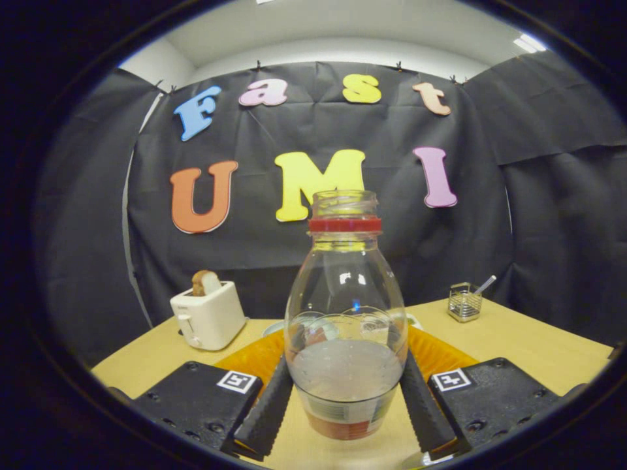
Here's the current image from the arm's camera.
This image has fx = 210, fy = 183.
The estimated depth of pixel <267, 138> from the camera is 75.6 cm.
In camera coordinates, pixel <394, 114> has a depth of 76.5 cm.
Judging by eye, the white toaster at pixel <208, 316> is 42.5 cm from the camera.
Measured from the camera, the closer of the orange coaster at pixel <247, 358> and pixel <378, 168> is the orange coaster at pixel <247, 358>.
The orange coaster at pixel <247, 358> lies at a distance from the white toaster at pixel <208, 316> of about 42.3 cm.
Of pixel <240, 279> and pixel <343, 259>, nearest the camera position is pixel <343, 259>.
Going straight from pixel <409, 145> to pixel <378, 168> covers 20.2 cm.
